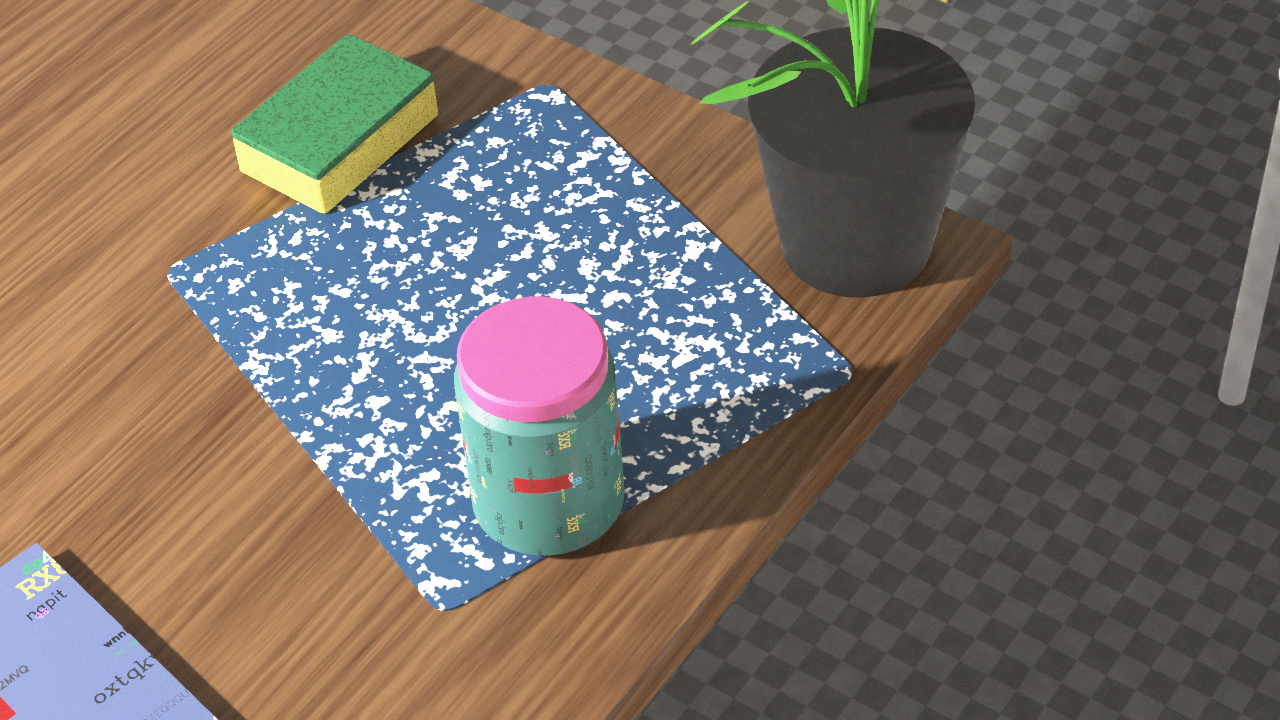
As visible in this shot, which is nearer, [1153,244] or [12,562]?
[12,562]

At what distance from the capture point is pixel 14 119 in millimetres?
1504

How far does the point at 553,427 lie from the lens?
1.171m

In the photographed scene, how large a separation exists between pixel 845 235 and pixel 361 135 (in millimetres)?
310

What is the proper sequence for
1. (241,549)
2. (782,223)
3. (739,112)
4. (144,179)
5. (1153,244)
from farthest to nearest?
(739,112), (1153,244), (144,179), (782,223), (241,549)

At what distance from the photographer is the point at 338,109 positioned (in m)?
1.443

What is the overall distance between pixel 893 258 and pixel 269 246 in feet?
1.225

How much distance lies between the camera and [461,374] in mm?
1176

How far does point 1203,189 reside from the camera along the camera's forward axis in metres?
2.706

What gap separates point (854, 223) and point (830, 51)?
0.106 metres

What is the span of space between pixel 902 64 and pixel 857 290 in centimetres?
13.2

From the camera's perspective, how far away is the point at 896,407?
2.505 meters

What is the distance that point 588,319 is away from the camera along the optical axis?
1195 mm

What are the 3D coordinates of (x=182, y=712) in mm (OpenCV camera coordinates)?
(-229, 176, 1181)

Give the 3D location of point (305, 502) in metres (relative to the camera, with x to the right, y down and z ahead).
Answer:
(-0.182, 0.077, 1.283)

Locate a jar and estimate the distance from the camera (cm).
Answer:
[540, 425], 117.0 cm

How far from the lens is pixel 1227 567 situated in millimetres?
2346

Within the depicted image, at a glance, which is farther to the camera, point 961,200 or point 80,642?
point 961,200
